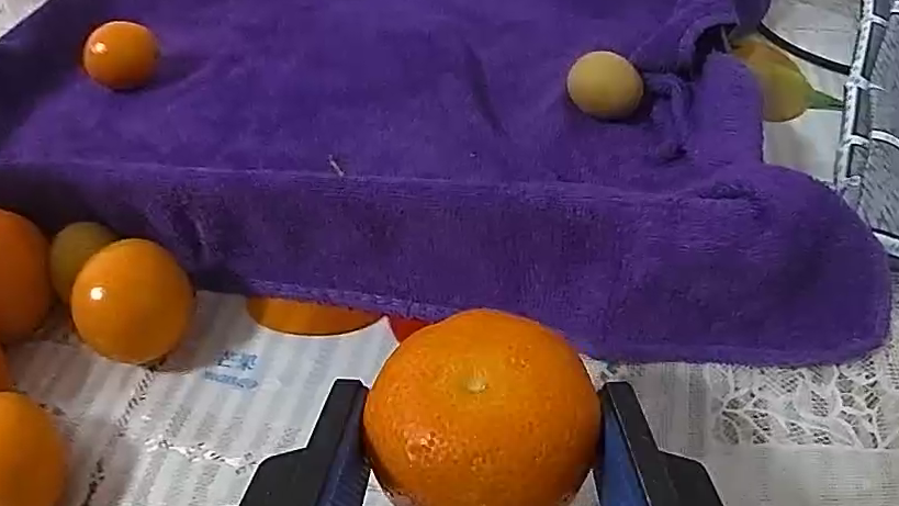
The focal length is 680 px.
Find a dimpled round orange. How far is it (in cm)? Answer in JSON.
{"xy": [480, 424], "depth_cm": 10.0}
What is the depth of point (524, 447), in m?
0.099
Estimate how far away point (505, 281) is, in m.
0.164
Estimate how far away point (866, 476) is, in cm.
13.1
